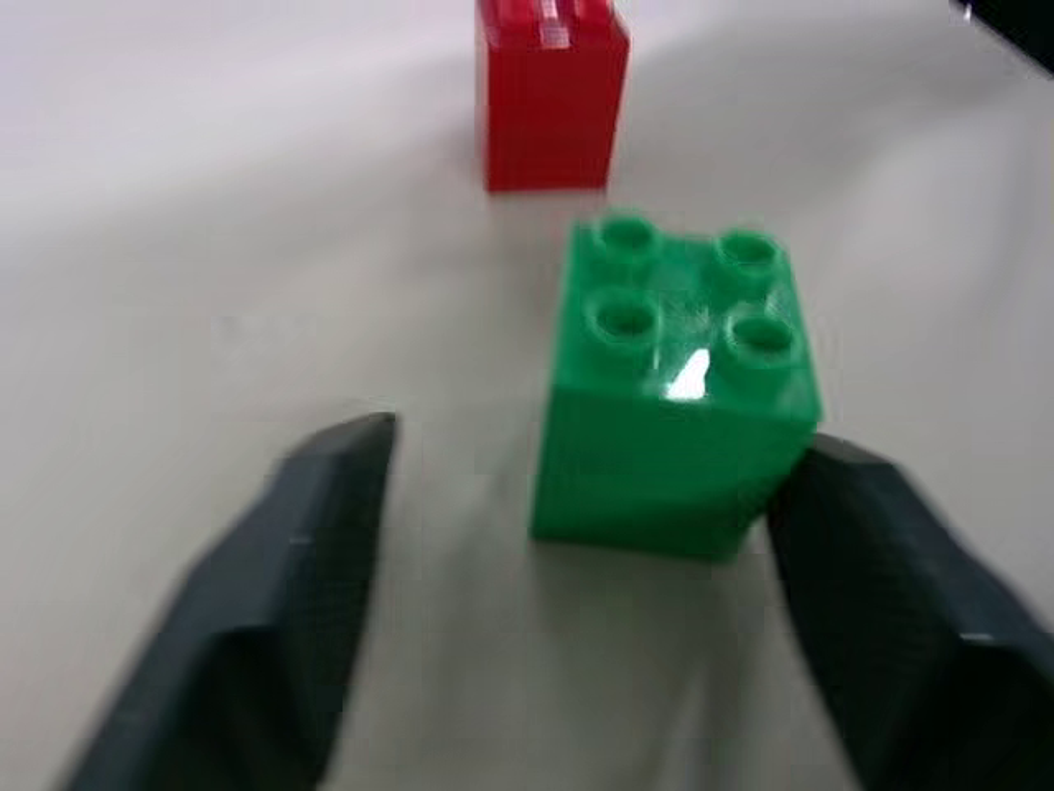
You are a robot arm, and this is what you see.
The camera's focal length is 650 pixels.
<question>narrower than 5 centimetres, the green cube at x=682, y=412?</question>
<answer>yes</answer>
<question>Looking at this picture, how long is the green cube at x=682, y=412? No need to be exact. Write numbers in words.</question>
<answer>five centimetres</answer>
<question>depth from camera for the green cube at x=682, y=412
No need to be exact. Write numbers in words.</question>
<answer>eight centimetres</answer>
